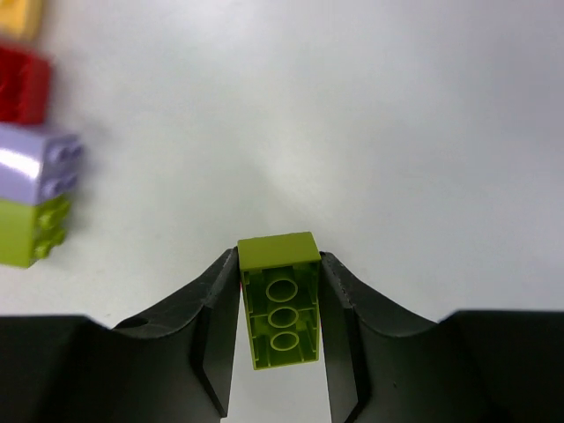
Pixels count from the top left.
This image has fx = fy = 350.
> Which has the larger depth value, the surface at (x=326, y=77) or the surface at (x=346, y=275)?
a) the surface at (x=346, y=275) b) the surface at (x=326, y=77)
b)
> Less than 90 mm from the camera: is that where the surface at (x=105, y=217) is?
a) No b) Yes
a)
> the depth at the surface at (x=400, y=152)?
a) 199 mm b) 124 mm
a)
